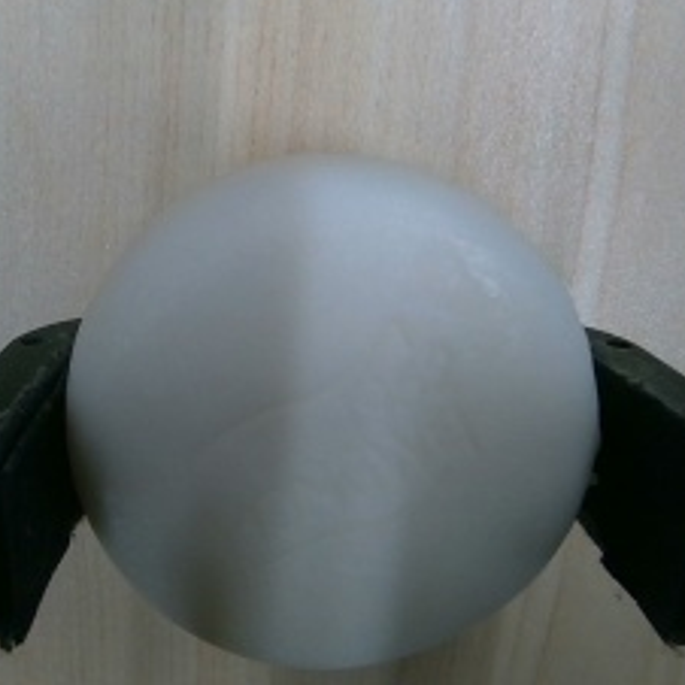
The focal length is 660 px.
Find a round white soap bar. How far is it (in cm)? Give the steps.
Location: (334, 389)
Edge pixels: (149, 596), (513, 232)
Size in the image = √((513 − 149)² + (596 − 232)²) = 515 px
True size ≈ 5.8 cm
Distance from the camera = focal length × true size / size in the image = 660 × 5.8 / 515 = 7.4 cm
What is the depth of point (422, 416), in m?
0.070
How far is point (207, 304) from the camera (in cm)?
6.9
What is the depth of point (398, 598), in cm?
7.4
